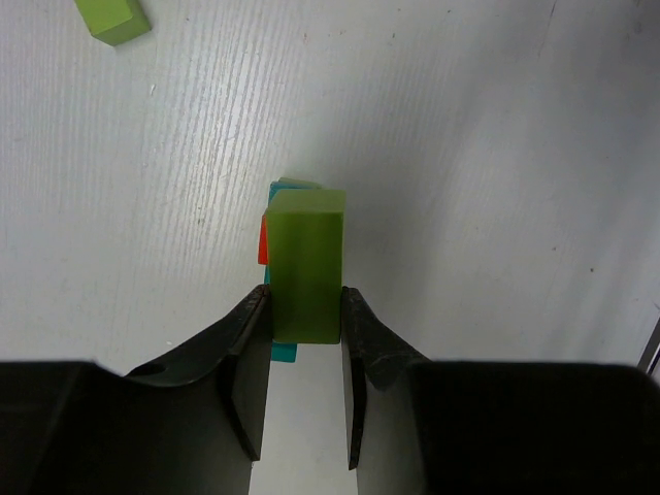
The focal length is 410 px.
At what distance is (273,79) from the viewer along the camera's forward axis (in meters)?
0.242

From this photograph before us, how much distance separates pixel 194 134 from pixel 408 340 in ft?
0.658

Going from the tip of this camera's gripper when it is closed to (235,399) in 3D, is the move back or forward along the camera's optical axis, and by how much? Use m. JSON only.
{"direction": "back", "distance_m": 0.067}

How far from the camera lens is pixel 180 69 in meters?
0.237

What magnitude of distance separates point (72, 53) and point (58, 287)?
146 millimetres

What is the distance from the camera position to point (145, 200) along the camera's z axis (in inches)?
10.04

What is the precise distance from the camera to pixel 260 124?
0.813ft

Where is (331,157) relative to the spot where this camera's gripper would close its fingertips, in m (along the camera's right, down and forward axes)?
(0.011, -0.076, 0.106)

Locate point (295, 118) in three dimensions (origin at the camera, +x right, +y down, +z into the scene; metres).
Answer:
(-0.016, -0.082, 0.248)

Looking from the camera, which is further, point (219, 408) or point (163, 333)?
point (163, 333)

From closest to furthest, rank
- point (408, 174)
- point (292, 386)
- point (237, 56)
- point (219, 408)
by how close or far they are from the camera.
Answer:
point (219, 408), point (237, 56), point (408, 174), point (292, 386)

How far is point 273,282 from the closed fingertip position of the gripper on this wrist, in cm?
1.9

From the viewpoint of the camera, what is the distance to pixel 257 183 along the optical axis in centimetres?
25.7

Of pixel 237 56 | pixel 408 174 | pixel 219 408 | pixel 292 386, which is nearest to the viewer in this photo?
pixel 219 408

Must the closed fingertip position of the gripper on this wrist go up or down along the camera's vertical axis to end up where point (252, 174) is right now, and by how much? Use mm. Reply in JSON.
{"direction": "up", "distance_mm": 65}

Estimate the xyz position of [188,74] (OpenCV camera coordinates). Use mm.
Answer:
(-79, -105, 238)

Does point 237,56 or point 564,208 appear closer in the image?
point 237,56

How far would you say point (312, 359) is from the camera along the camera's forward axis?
29.1 centimetres

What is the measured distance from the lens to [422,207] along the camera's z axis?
26.7cm

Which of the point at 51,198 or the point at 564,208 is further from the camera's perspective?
the point at 564,208

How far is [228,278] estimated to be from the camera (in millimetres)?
272

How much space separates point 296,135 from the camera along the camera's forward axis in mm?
251

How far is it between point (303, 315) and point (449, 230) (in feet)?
0.544

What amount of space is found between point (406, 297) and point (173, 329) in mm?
163

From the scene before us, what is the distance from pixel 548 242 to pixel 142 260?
10.83 inches

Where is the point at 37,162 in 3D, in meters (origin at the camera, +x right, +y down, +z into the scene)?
(-0.174, -0.054, 0.245)

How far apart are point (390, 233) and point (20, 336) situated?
0.855ft
